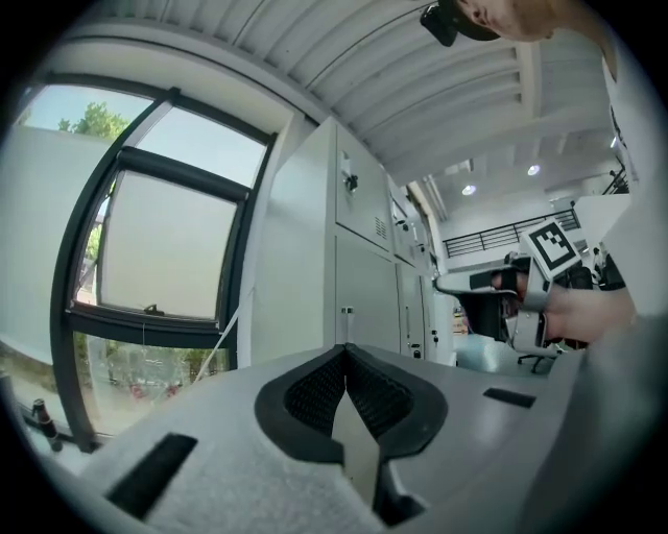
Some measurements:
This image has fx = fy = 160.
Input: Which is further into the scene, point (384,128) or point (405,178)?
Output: point (405,178)
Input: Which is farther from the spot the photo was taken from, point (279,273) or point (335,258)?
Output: point (279,273)
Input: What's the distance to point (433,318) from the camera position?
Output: 82.4 centimeters
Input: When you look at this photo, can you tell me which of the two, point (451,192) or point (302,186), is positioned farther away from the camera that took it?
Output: point (451,192)
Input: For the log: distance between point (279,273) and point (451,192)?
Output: 711.2 centimeters
